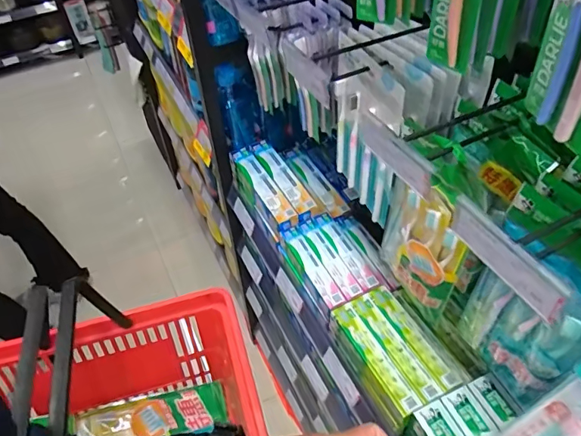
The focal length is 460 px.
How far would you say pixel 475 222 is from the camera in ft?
1.21

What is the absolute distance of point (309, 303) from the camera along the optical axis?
84.3cm

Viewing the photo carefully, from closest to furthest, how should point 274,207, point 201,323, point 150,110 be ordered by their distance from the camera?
point 201,323 < point 274,207 < point 150,110

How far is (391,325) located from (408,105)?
1.138 ft

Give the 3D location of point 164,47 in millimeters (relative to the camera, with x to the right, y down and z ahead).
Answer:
(-391, -530, 1383)

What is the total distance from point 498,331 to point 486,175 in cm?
18.5

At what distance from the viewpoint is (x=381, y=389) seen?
0.68 metres

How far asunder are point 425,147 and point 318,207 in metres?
0.43

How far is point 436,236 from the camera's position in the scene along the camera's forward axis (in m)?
0.56

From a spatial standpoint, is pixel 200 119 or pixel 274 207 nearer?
pixel 274 207

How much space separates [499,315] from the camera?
0.55m

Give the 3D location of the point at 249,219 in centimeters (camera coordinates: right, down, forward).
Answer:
(-9.7, 0.4, 106.9)

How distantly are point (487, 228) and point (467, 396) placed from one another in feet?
1.27

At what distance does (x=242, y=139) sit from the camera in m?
1.02

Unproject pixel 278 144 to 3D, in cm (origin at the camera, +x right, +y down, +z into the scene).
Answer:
(-2.8, -17.5, 107.8)

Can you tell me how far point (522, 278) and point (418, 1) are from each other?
29.0 centimetres

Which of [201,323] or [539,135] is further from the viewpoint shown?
[201,323]

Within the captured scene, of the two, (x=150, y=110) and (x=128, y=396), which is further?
(x=150, y=110)

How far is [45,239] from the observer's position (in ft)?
5.17

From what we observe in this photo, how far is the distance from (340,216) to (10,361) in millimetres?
615

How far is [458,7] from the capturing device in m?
0.36

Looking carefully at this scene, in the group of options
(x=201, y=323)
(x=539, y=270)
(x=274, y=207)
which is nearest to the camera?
(x=539, y=270)

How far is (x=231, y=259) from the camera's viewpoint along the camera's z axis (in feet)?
5.44
